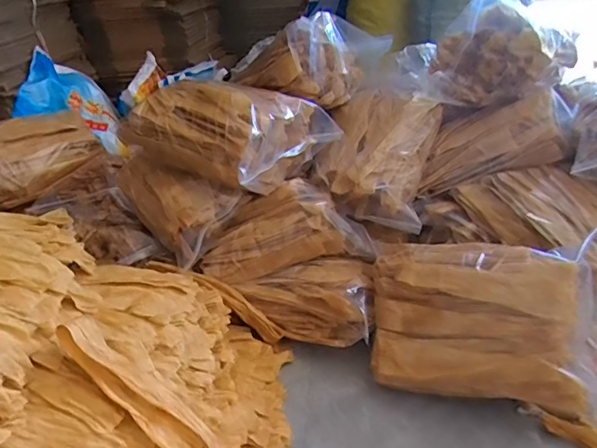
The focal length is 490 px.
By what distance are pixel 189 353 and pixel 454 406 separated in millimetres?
563

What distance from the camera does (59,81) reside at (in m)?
1.665

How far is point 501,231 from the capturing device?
1.205 m

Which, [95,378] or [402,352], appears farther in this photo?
[402,352]

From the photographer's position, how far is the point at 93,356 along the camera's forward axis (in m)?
0.772

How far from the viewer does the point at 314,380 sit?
1119 mm

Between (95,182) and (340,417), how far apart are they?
3.049ft

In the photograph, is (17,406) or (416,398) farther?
(416,398)

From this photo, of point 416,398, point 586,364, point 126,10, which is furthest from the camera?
point 126,10

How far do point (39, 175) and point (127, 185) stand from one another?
0.949ft

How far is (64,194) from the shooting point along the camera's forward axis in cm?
139.0

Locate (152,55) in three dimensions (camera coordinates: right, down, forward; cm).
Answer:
(-57.4, -65.9, 188.9)

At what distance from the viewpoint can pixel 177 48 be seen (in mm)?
2003

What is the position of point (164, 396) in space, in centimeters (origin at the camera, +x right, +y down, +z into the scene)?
(-22.1, 28.3, 79.4)

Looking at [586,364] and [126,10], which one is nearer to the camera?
[586,364]

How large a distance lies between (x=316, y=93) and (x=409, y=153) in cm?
30.8

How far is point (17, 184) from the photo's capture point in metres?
1.352

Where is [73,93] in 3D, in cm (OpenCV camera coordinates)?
(-79.0, -45.9, 168.6)

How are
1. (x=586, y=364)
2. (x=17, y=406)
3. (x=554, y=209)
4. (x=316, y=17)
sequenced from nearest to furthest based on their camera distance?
(x=17, y=406) < (x=586, y=364) < (x=554, y=209) < (x=316, y=17)

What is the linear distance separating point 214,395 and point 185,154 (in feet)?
1.939

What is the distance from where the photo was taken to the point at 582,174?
4.123 feet

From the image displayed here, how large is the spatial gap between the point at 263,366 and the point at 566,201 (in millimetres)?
821

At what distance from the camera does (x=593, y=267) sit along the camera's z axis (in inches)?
41.24
